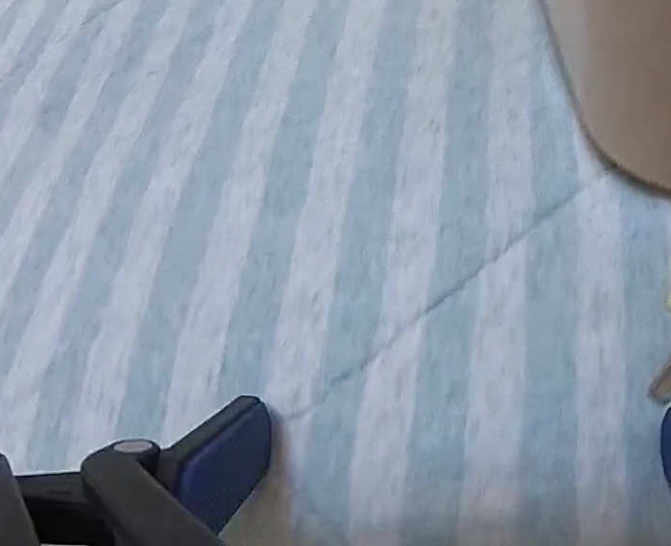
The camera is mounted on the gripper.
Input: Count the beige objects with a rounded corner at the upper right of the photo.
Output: One
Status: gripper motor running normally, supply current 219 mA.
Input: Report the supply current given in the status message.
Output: The supply current is 219 mA.
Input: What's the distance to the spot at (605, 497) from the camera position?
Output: About 13.7 cm
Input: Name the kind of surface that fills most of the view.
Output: A striped fabric surface
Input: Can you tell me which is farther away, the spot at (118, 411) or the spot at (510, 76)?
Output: The spot at (510, 76)
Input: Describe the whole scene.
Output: A light blue and white striped fabric fills most of the view, with a thin crease or seam running diagonally across it. A beige object with a rounded edge is partly visible at the upper right. Black gripper parts with a dark blue pad reach in from the lower left, and a bit of blue shows at the right edge.
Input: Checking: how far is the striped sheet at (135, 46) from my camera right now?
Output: About 23.8 cm
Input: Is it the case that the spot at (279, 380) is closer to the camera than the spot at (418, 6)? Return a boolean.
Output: True
